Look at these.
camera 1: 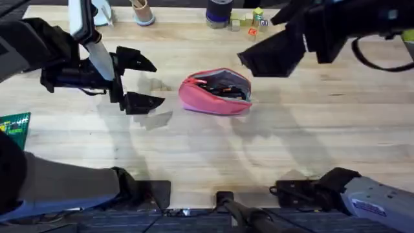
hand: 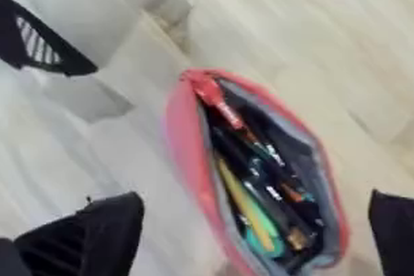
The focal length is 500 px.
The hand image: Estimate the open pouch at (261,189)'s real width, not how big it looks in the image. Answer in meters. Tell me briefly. Close to 0.109 meters.
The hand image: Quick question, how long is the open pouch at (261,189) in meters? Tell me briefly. 0.208 meters or so.
